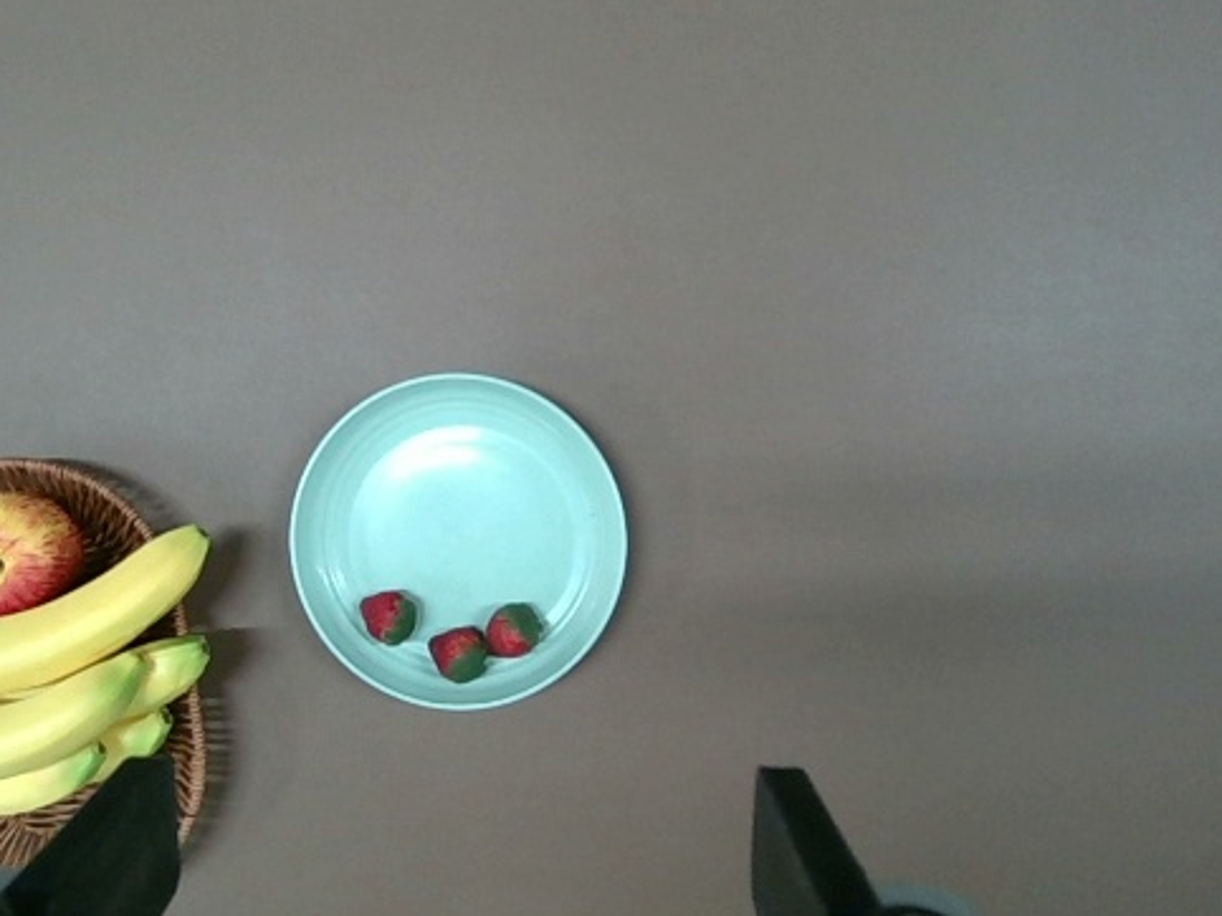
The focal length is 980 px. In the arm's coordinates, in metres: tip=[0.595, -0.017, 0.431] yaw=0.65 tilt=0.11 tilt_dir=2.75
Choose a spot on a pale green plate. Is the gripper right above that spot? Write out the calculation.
Pale green plate: at (461, 507)
Spot straight below the gripper: (552, 556)
Offset right in the picture: about -0.055 m
Offset up in the picture: about 0.030 m
Picture right, in the arm's axes = (cos(yaw), sin(yaw)) = (cos(0.65), sin(0.65)) = (0.796, 0.605)
Picture up, in the arm's axes = (-sin(yaw), cos(yaw)) = (-0.605, 0.796)
Move = offset right * picture right + offset up * picture up = -0.055 * (0.796, 0.605) + 0.030 * (-0.605, 0.796) = (-0.062, -0.009) m
Goal = tip + move = (0.595, -0.017) + (-0.062, -0.009) = (0.533, -0.026) m
Distance to move = sqrt((-0.062)^2 + (-0.009)^2) = 0.063 m
Lined up (within 0.02 m)? 0.063 >= 0.02, so no
